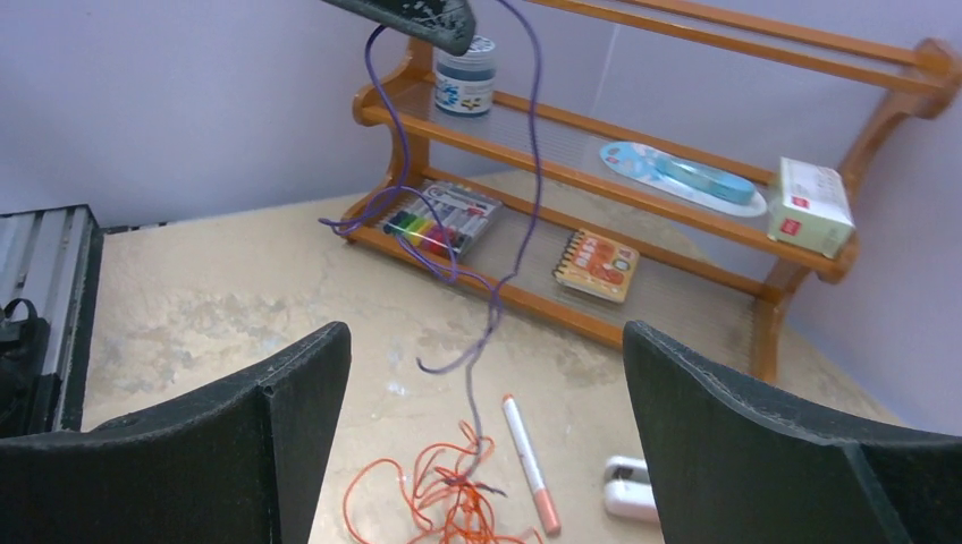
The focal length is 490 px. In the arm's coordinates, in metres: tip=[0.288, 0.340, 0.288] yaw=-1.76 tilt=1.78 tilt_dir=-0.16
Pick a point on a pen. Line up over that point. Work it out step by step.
Pen: pixel (531, 462)
Going straight down, the gripper lands: below the picture
Gap right in the picture ≈ 0.061 m
Gap up in the picture ≈ 0.111 m
Picture right, in the arm's axes = (cos(yaw), sin(yaw)) = (cos(-1.76), sin(-1.76)) = (-0.188, -0.982)
Picture up, in the arm's axes = (-sin(yaw), cos(yaw)) = (0.982, -0.188)
Move = gap right × picture right + gap up × picture up = 0.061 × (-0.188, -0.982) + 0.111 × (0.982, -0.188) = (0.098, -0.081) m
Target = tip + move = (0.288, 0.340) + (0.098, -0.081) = (0.386, 0.259) m
Length of the move = √(0.098² + (-0.081)²) = 0.127 m
Lined up to begin with (within 0.02 m)? 0.127 ≥ 0.02, so no
